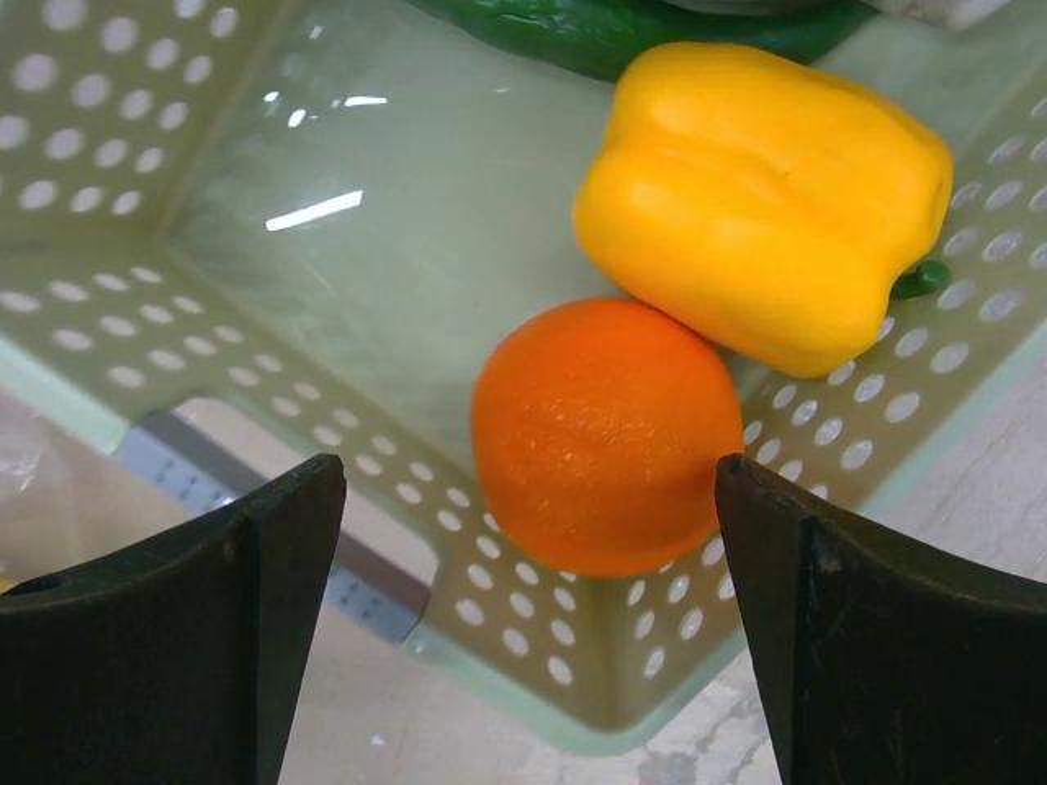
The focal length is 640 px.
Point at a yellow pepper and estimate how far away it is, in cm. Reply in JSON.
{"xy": [758, 197], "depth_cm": 13.9}
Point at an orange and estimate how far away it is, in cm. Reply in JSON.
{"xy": [609, 412], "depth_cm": 15.3}
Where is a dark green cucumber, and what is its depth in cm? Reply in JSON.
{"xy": [586, 36], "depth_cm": 16.7}
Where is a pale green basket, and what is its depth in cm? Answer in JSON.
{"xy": [169, 130], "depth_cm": 18.1}
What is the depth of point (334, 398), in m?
0.209
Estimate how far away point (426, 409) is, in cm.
22.3
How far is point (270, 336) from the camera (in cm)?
21.5
